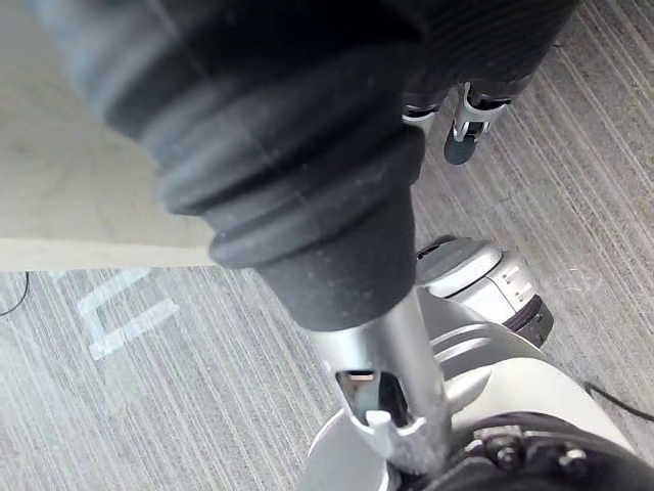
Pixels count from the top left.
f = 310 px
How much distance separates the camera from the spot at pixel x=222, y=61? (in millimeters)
44 millimeters

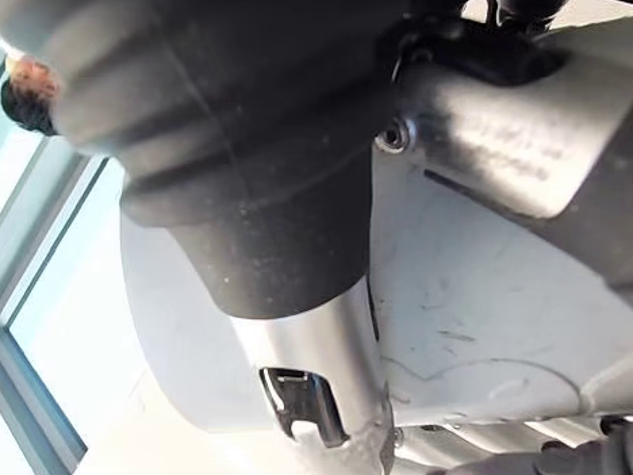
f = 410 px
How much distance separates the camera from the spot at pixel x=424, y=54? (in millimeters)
71 millimeters

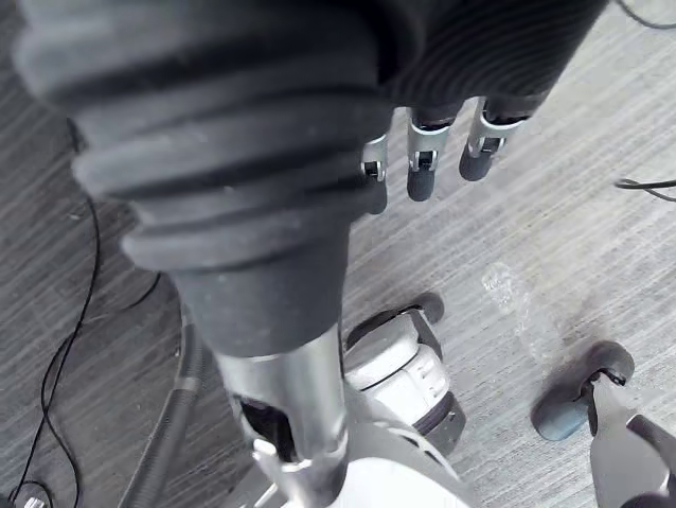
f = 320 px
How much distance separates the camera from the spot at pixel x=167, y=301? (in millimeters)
658 millimeters

